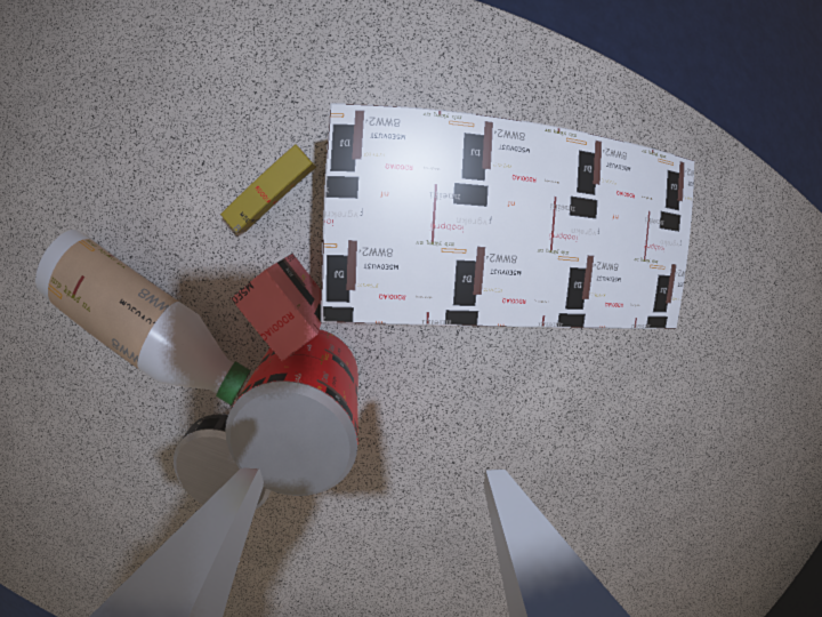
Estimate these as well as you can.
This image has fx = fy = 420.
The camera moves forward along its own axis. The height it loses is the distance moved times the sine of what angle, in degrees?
75 deg
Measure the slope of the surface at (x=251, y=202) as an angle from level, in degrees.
0 deg
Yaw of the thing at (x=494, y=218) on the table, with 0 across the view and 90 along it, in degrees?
3 deg
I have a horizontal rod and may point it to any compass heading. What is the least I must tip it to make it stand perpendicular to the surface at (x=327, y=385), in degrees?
0 deg
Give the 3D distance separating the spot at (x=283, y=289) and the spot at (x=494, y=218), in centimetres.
12 centimeters
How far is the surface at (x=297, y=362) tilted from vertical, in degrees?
0 deg
